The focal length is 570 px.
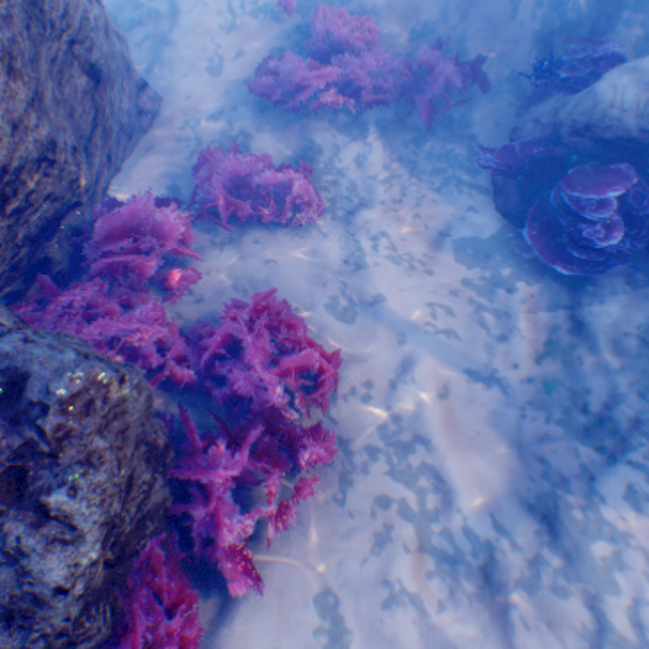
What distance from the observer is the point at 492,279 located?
256 inches

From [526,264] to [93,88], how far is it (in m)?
5.10

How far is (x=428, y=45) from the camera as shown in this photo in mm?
8792

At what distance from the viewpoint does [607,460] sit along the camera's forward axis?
16.4ft

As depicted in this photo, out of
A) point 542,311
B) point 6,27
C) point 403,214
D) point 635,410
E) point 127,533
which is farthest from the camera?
point 403,214

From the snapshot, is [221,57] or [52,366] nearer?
[52,366]

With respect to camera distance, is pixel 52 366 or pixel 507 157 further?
pixel 507 157

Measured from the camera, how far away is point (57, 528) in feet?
10.4

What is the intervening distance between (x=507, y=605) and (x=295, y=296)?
336 cm

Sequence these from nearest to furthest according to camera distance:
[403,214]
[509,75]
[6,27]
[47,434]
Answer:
[47,434], [6,27], [403,214], [509,75]

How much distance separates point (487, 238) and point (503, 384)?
2.20 m

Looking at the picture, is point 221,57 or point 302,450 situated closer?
point 302,450

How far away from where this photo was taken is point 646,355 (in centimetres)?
570

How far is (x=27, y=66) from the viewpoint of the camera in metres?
4.05

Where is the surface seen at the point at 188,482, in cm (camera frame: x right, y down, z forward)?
(-104, 117, 457)

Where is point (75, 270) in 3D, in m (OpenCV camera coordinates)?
(-2.56, -0.59, 5.88)

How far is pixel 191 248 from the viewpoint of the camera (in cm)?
632

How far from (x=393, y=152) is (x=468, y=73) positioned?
1.87m

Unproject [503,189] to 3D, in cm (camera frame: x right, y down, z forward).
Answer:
(241, -183, 745)

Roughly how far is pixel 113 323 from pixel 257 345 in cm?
122

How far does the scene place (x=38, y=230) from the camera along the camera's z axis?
4.77m

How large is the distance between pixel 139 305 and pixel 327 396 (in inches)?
74.4

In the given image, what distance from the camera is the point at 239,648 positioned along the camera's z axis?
12.7ft
